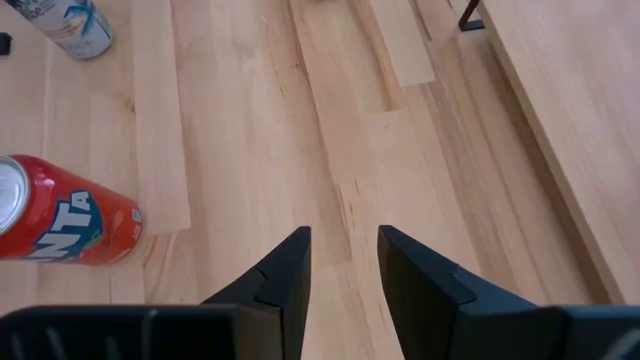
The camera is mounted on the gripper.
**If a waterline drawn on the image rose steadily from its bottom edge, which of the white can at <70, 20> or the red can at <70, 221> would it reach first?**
The red can.

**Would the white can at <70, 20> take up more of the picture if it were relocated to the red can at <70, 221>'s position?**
Yes.

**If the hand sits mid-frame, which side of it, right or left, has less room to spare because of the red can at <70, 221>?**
Left.

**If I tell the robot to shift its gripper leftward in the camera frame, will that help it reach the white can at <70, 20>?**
Yes.

